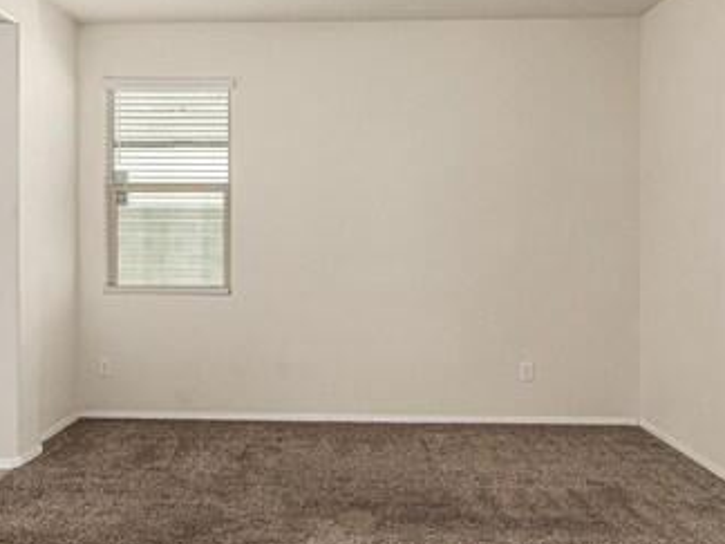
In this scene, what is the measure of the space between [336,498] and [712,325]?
217cm

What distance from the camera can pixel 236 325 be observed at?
5.21 meters

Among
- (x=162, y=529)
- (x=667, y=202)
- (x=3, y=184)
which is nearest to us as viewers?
(x=162, y=529)

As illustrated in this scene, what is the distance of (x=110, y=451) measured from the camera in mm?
4374

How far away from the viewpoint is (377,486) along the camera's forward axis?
3.89 m

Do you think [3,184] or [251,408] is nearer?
[3,184]

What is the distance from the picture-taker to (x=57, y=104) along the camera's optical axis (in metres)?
4.67

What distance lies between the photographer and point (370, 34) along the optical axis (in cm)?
515

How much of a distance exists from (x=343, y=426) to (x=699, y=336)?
2.17 metres

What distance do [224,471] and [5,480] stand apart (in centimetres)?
109

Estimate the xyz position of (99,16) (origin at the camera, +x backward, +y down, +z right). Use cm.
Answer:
(-493, -168, -174)

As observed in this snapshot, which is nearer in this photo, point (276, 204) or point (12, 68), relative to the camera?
point (12, 68)

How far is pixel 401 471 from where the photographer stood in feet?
13.6

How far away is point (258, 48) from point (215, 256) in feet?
4.71

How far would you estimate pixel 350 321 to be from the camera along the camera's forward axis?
5.23 metres

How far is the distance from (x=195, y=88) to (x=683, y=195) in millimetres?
3101

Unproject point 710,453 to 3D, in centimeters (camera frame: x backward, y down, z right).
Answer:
(-429, 94, 181)

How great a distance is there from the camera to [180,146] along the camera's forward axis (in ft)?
17.0

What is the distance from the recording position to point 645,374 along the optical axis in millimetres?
5227

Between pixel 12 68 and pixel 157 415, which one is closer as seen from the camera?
pixel 12 68

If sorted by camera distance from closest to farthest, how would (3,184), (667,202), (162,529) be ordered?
(162,529) → (3,184) → (667,202)

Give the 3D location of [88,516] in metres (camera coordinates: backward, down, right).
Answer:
(-3.35, 1.06, -1.20)

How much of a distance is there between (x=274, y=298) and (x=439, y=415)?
134 centimetres
